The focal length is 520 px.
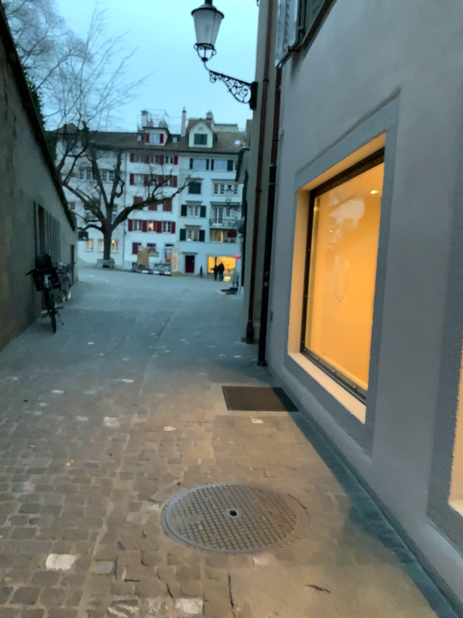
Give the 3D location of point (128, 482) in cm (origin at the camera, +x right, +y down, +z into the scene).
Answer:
(-58, 102, 294)

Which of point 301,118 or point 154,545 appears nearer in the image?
point 154,545

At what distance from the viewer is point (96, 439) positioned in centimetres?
357

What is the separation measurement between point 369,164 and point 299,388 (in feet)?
6.72

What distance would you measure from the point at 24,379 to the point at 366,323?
10.3 feet

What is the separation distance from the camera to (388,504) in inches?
102

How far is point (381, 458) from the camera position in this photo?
2.70m

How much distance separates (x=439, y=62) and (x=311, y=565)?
2.22 meters

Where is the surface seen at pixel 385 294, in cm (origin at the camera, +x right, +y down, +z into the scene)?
(82, -4, 272)

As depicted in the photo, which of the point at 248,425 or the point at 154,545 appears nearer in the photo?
the point at 154,545

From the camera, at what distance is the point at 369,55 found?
314 centimetres

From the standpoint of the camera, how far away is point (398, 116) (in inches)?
104

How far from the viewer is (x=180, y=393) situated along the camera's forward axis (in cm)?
491

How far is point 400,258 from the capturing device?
8.36 ft

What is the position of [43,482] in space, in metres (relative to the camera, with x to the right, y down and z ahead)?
(-1.03, 0.99, 2.86)

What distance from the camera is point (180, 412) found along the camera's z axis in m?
4.32

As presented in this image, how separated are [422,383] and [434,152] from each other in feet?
3.31

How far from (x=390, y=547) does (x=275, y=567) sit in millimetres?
562

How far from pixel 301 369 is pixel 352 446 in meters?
1.45

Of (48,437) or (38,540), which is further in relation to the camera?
(48,437)

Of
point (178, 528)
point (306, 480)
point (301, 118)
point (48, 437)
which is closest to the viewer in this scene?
point (178, 528)

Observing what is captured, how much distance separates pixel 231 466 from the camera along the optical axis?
3238 mm

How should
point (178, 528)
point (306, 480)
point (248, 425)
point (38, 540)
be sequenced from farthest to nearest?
1. point (248, 425)
2. point (306, 480)
3. point (178, 528)
4. point (38, 540)
